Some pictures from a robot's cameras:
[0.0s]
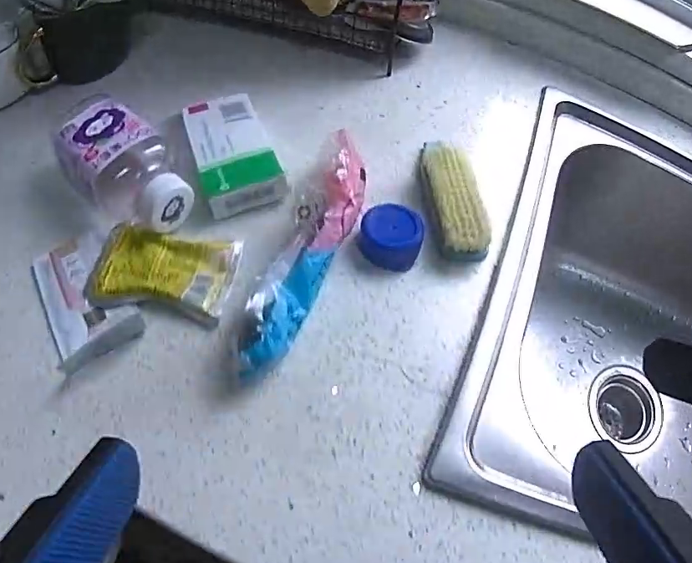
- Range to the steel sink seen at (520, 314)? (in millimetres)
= 333
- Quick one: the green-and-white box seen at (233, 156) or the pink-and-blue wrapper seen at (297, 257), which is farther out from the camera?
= green-and-white box
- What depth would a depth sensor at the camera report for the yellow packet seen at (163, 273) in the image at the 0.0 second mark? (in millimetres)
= 321
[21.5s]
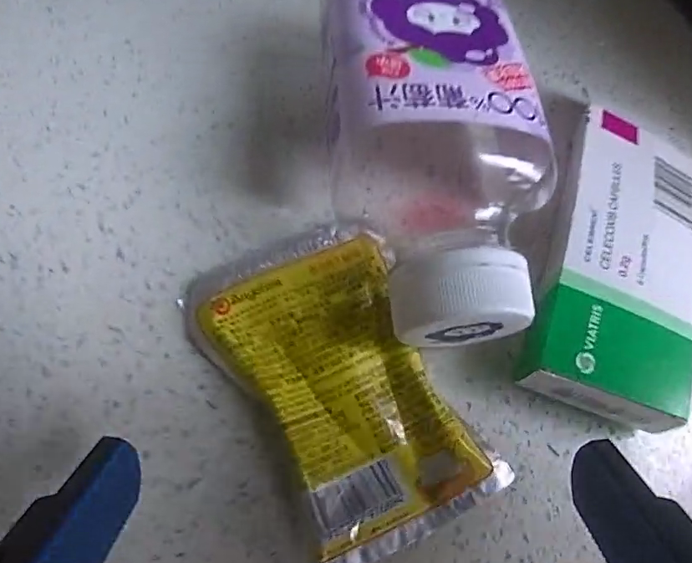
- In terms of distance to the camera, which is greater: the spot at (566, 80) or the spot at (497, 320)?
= spot at (566, 80)
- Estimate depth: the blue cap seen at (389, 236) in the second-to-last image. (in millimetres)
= 334
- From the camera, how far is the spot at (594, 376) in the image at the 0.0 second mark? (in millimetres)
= 525
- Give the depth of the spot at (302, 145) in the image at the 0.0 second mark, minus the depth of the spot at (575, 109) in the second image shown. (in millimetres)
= 203
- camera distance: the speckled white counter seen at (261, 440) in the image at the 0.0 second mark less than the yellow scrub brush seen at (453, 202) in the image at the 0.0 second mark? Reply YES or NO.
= YES.
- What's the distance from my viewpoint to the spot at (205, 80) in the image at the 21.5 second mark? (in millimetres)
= 187
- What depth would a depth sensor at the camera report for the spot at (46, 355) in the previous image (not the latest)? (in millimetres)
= 291
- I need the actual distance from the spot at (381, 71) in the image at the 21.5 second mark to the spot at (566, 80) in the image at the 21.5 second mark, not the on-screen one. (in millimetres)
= 119
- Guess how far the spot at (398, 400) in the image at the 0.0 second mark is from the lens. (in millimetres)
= 294
